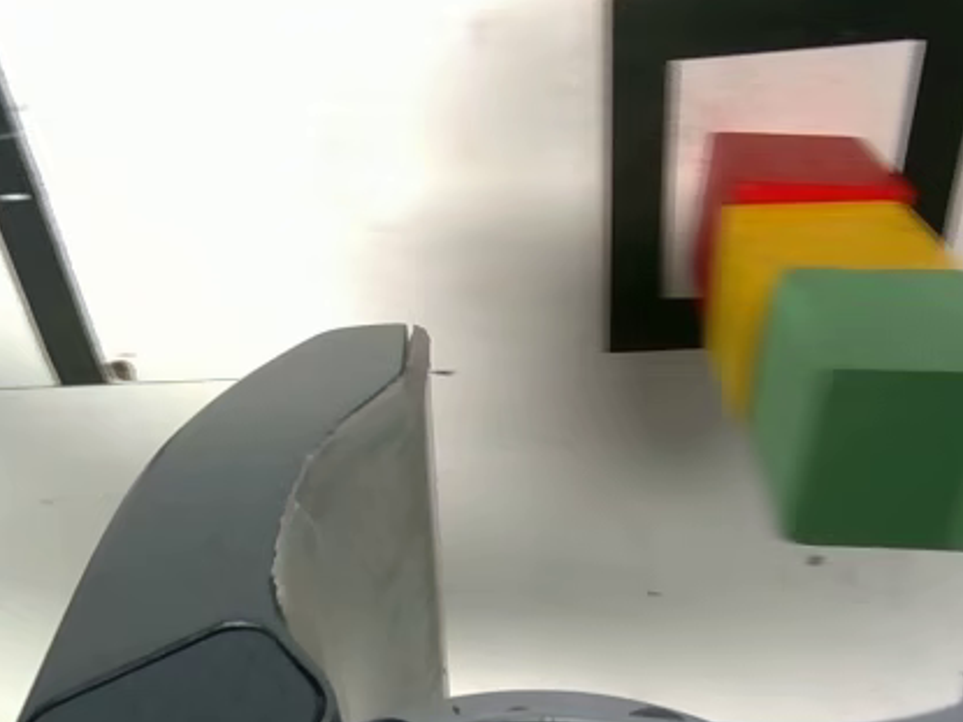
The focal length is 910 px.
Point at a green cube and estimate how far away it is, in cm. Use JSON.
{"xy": [906, 393], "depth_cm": 15.6}
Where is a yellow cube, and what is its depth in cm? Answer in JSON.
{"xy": [762, 242], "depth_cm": 20.0}
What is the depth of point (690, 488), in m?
0.32
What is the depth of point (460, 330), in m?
0.29
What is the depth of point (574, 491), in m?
0.32
